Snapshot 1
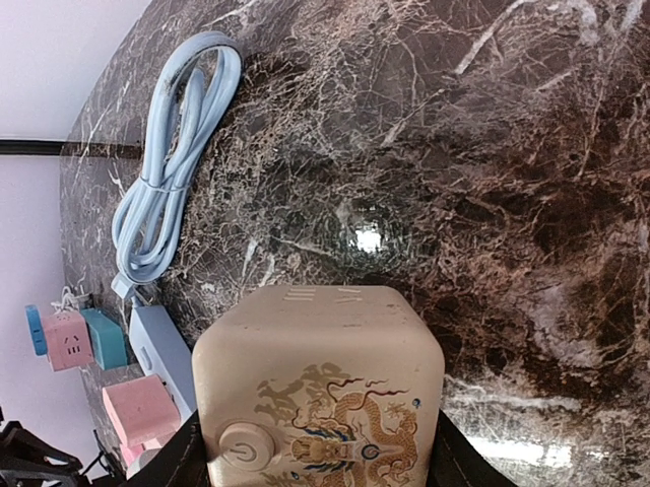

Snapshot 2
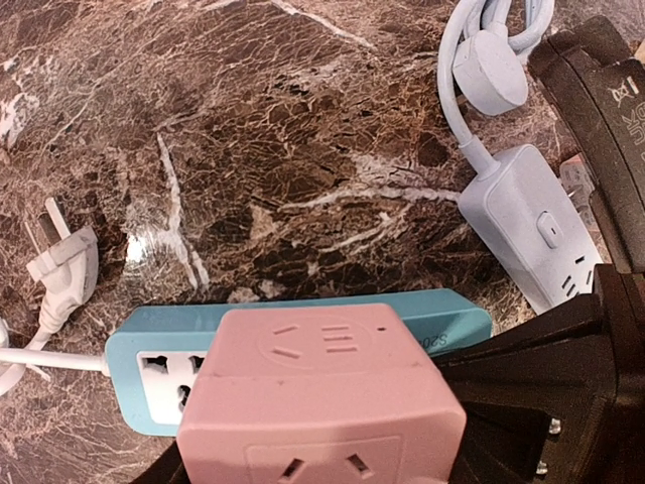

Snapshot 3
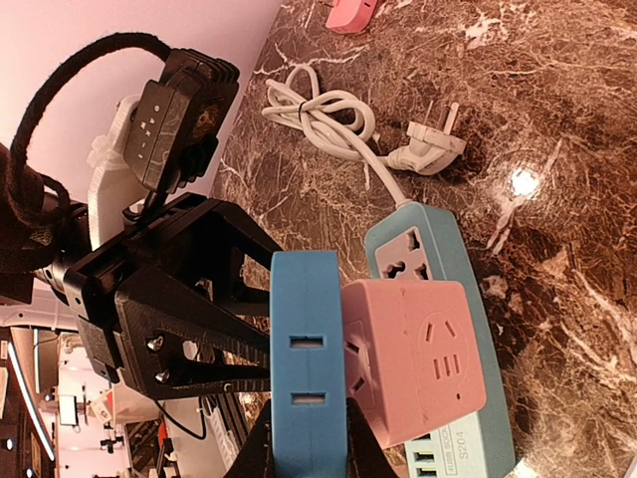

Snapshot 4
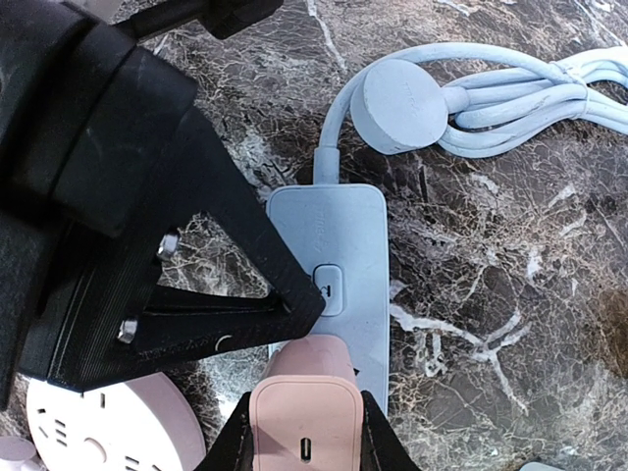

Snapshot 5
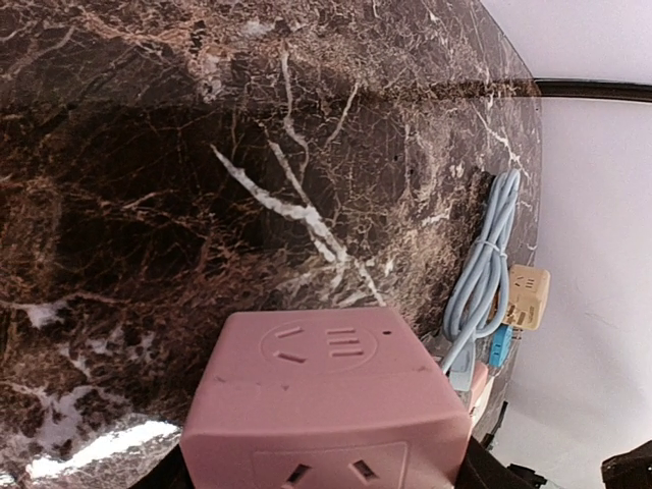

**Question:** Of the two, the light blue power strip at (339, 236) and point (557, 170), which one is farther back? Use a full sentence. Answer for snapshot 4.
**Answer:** In terms of distance to the camera, between the light blue power strip at (339, 236) and point (557, 170) the larger belongs to point (557, 170).

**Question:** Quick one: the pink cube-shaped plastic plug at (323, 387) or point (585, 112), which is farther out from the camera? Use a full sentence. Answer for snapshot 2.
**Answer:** Of point (585, 112) and the pink cube-shaped plastic plug at (323, 387), the camera is farther from the pink cube-shaped plastic plug at (323, 387).

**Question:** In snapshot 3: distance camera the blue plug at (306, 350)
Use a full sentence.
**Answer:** The distance between the camera and the blue plug at (306, 350) comes out to 3 inches.

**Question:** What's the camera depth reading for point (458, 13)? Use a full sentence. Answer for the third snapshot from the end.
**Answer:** The distance between the lens and point (458, 13) is 7 inches.

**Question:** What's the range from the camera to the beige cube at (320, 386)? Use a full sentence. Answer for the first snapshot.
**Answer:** From the lens, the beige cube at (320, 386) is about 3 inches away.

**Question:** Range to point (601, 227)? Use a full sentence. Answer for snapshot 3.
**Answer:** Along the camera's viewing axis, point (601, 227) is 4 inches out.

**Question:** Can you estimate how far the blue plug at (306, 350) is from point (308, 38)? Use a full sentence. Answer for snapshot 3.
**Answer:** Going straight from point (308, 38) to the blue plug at (306, 350) covers 15 inches.

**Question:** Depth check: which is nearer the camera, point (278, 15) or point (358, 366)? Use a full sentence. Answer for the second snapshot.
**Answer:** From the camera's viewpoint, the closer of point (278, 15) and point (358, 366) is point (358, 366).

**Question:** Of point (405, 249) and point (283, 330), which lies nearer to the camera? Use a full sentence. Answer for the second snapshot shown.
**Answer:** Of point (405, 249) and point (283, 330), the one in front from the camera's view is point (283, 330).

